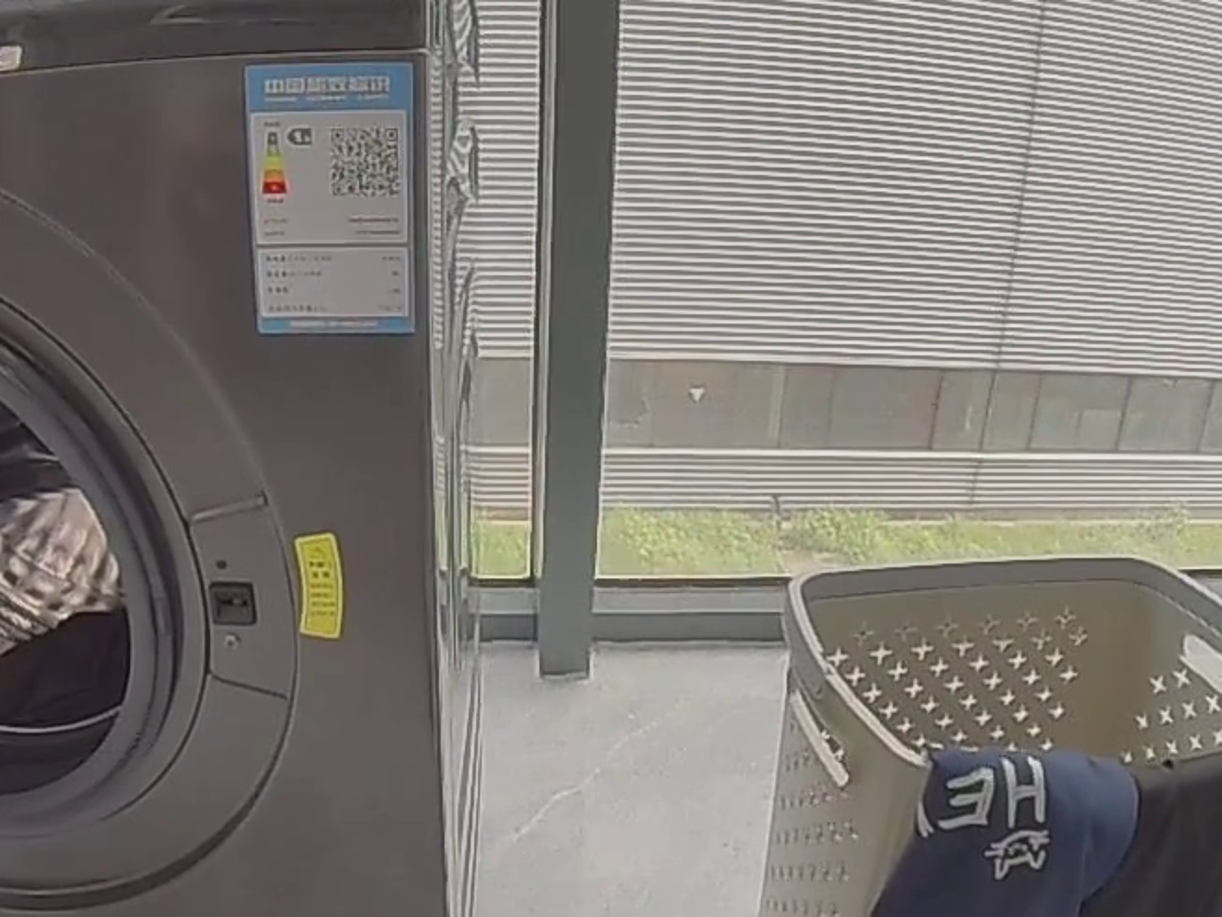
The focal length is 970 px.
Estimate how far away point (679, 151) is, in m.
1.111
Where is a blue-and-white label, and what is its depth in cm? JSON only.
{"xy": [330, 132], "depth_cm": 36.0}
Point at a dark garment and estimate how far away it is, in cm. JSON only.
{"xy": [1025, 837], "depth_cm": 49.6}
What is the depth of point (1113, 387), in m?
1.242
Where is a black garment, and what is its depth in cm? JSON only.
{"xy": [1174, 916], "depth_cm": 54.5}
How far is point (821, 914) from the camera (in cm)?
65.6
